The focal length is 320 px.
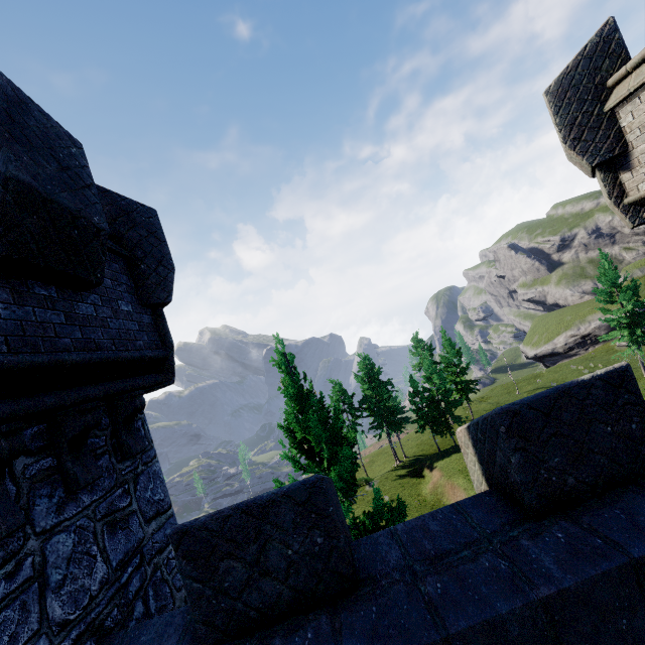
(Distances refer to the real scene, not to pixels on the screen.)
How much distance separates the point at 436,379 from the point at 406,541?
1350 inches

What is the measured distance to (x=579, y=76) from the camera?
6.03m

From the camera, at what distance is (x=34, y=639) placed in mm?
2623

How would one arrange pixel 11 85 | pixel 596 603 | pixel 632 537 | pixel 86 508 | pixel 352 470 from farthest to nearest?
pixel 352 470 > pixel 86 508 > pixel 11 85 > pixel 632 537 > pixel 596 603

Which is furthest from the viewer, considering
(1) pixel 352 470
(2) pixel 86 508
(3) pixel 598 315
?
(3) pixel 598 315

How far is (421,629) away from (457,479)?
2971cm

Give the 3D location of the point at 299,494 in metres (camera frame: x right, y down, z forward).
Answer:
(-0.19, 1.45, 2.73)

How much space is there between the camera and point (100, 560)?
348cm

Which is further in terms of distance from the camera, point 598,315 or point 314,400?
point 598,315

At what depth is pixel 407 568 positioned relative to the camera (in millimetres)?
2748

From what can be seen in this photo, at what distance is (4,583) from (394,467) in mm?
39092

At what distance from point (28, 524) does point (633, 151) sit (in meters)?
9.91

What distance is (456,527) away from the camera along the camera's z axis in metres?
3.04

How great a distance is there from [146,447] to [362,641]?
3.72m

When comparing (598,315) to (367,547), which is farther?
(598,315)

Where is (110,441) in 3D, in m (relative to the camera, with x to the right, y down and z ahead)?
(-2.79, 1.57, 4.24)

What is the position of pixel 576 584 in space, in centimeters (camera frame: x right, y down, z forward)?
(170, 175, 216)

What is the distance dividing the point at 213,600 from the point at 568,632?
8.47 feet

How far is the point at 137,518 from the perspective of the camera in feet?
14.0

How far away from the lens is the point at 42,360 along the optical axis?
2914mm

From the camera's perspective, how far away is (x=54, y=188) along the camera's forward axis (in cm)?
314

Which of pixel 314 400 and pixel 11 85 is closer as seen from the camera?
pixel 11 85

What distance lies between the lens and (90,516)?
3543 millimetres
